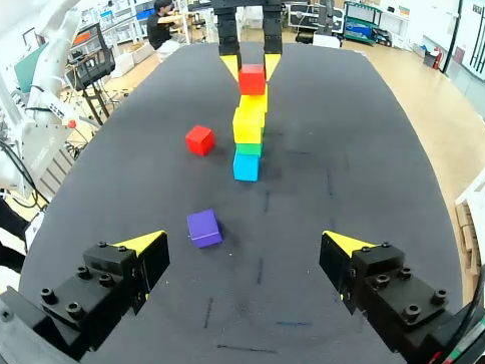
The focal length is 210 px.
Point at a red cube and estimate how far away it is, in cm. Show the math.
Location: (199, 139)
Opposite edges: (194, 152), (207, 127)
Apparent size = sqrt((207 - 194)**2 + (152 - 127)**2) = 28 px
True size ~ 4.2 cm
Depth = focal length * true size / apparent size = 210 * 4.2 / 28 = 31.5 cm
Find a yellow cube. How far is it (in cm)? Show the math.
Location: (249, 121)
Opposite edges: (248, 108), (248, 142)
Apparent size = 142 - 108 = 34 px
True size ~ 3.9 cm
Depth = focal length * true size / apparent size = 210 * 3.9 / 34 = 24.1 cm
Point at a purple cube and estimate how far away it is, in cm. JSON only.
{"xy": [201, 223], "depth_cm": 21.2}
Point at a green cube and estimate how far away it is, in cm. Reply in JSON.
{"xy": [253, 149], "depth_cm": 26.0}
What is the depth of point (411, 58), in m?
2.743
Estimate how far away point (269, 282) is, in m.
0.194
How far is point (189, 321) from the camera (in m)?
0.165
